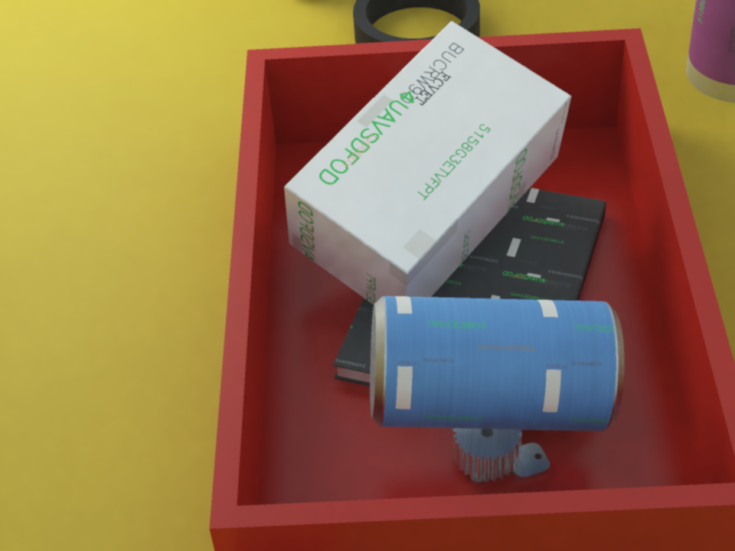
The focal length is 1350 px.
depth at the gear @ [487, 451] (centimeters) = 70.9
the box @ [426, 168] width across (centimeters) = 10.7
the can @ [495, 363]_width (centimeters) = 6.4
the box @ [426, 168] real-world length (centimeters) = 16.7
